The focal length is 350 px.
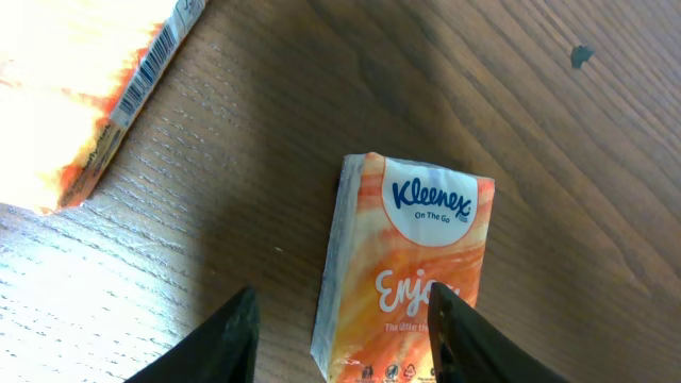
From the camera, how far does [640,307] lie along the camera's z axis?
19.0cm

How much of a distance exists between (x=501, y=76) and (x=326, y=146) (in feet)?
0.296

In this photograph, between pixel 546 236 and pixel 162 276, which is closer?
pixel 162 276

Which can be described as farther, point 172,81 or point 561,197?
point 561,197

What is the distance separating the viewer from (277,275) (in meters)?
0.122

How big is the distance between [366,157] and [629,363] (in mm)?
201

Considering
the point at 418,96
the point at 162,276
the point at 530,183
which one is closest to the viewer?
the point at 162,276

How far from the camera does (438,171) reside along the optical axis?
111 millimetres

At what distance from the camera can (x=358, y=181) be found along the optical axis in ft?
0.354

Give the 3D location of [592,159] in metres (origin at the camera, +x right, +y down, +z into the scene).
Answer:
(0.131, -0.016, 0.176)

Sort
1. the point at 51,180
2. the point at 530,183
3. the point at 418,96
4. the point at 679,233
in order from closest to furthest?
1. the point at 51,180
2. the point at 418,96
3. the point at 530,183
4. the point at 679,233

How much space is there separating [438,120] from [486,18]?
5.3 centimetres

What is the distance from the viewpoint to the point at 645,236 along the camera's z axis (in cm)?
19.1

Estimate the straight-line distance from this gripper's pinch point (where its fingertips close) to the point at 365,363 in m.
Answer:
0.021

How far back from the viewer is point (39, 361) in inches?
3.90

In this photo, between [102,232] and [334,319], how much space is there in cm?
7.5

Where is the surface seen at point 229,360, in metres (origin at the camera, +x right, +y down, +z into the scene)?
(-0.023, 0.036, 0.073)

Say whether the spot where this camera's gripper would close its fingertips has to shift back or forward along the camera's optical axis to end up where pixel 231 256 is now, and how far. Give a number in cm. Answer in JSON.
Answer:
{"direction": "forward", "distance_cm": 2.2}

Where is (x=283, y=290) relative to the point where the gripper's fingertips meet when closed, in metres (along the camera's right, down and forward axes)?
(-0.019, 0.001, 0.028)

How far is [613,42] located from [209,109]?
20.6 centimetres

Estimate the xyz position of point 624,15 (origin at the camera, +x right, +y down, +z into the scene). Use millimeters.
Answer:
(153, -93, 183)

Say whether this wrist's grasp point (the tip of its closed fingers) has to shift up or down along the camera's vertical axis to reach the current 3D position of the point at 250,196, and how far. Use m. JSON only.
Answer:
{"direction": "up", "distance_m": 0.033}

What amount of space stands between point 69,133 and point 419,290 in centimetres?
10.3

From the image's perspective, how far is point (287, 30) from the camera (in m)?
0.122

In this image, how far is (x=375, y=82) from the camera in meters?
0.134

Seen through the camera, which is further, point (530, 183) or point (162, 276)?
point (530, 183)

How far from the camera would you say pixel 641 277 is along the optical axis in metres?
0.190
